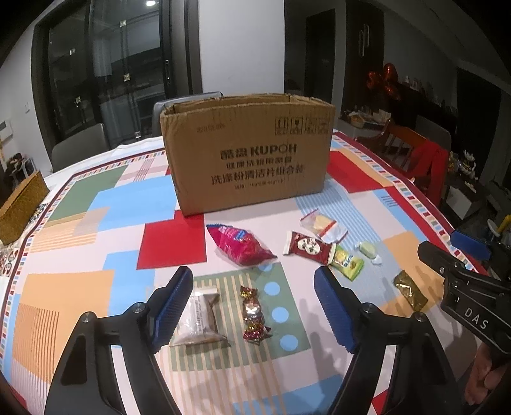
### Quick check: width of the red snack bag at (240, 245) in centimeters? A rough figure will do.
roughly 4 centimetres

### Estimate the true distance between the red snack bag at (240, 245) and the cardboard box at (263, 147). Use centimeters. A rough figure will do.
13 centimetres or so.

### Which of the red snack bag at (240, 245) and the cardboard box at (263, 147) is the camera farther from?
I'd go with the cardboard box.

